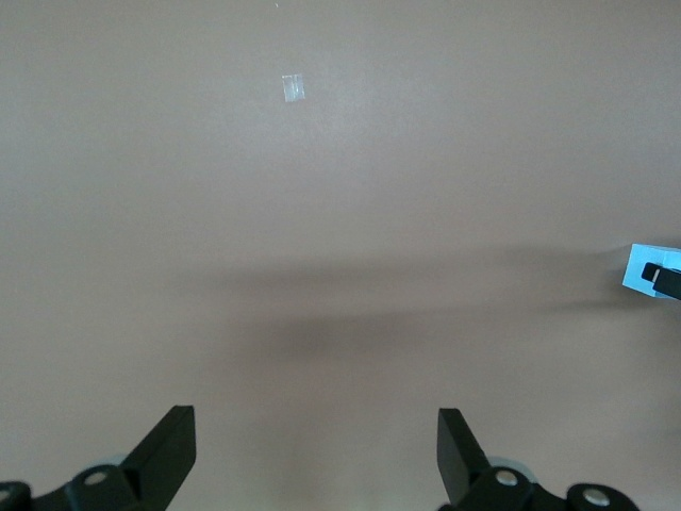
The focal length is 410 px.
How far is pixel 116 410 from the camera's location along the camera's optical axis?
1.948 feet

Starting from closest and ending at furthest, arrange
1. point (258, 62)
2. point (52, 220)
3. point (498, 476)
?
point (498, 476), point (258, 62), point (52, 220)

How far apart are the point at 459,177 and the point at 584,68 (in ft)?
0.650

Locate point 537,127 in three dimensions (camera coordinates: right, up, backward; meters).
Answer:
(0.245, 0.168, -0.517)

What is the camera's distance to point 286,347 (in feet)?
1.896

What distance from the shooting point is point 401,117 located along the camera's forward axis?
0.511 meters

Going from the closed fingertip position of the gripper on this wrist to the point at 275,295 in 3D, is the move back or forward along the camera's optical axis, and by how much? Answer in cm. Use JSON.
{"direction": "forward", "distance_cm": 39.6}

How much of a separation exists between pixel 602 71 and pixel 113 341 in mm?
730

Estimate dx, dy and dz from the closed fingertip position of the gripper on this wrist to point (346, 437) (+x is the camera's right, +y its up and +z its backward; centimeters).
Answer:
(1.4, -20.2, -45.0)

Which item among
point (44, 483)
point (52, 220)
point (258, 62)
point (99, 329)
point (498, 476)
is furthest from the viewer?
point (44, 483)

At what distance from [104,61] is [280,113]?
0.215m

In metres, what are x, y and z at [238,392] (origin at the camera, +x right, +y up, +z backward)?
(-0.151, -0.190, -0.592)

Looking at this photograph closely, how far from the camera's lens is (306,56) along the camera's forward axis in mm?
492

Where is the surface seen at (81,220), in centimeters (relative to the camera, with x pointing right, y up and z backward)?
(-34.0, 5.1, -53.0)

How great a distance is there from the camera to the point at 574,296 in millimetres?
571

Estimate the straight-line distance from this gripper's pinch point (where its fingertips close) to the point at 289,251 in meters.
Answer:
0.394

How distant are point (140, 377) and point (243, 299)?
0.191 metres

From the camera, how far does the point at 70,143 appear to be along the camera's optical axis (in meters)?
0.507

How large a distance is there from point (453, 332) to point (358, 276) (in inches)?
6.25

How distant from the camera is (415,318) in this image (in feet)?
1.879

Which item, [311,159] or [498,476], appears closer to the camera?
[498,476]

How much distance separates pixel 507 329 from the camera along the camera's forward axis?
1.904 feet

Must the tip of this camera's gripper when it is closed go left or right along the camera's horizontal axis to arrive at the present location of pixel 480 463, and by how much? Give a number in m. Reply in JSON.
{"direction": "right", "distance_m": 0.049}

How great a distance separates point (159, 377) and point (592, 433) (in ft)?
2.134

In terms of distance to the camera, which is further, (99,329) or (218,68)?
(99,329)

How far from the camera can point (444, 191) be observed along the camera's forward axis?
533mm

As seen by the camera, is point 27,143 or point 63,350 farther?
point 63,350
